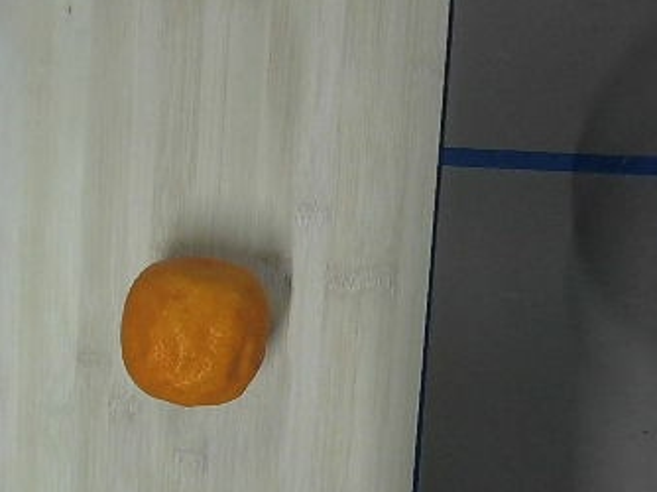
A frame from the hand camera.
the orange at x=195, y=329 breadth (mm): 75
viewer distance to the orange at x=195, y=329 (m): 0.43
